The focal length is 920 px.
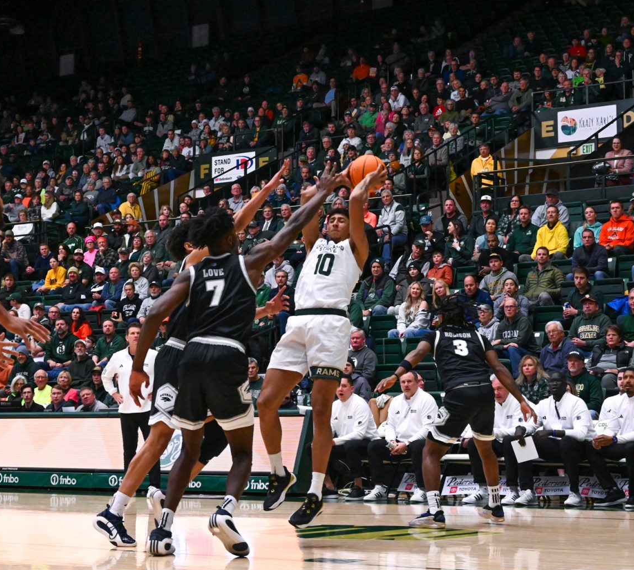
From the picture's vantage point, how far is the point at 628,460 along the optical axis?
9.55m

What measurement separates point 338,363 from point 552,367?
5.45 m

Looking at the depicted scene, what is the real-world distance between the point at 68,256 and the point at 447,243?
8954mm

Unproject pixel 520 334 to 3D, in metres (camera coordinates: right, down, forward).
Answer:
(2.59, 0.63, 11.73)

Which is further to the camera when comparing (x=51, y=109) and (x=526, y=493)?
(x=51, y=109)

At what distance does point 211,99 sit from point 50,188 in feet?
16.9

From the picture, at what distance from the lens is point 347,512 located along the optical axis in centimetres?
890

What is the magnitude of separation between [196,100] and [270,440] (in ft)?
68.4

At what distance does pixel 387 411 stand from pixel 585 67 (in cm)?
927

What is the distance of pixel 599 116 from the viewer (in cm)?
1647

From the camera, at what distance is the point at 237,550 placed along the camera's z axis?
5391 mm

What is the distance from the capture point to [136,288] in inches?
663

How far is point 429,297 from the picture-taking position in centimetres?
1328

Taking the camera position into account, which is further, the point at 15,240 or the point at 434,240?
the point at 15,240

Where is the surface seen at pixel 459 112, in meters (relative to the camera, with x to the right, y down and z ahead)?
(2.83, -3.42, 18.27)

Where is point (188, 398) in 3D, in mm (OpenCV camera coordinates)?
(-771, 679, 5519)

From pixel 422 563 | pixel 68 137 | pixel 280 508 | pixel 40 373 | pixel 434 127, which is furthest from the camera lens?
pixel 68 137

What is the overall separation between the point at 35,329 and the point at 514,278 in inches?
351

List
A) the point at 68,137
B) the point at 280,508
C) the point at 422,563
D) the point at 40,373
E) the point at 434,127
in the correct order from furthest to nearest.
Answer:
the point at 68,137
the point at 434,127
the point at 40,373
the point at 280,508
the point at 422,563

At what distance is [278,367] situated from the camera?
6.61 metres

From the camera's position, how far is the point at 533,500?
32.6ft

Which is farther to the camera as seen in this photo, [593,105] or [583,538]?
[593,105]

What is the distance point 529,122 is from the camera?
1728 centimetres
